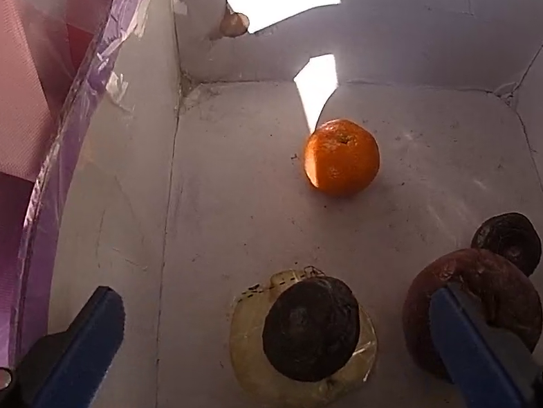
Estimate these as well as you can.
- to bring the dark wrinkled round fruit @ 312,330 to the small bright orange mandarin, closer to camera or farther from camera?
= farther
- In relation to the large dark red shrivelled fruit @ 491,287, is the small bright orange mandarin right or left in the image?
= left
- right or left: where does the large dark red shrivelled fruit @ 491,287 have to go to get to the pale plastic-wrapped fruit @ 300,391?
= left
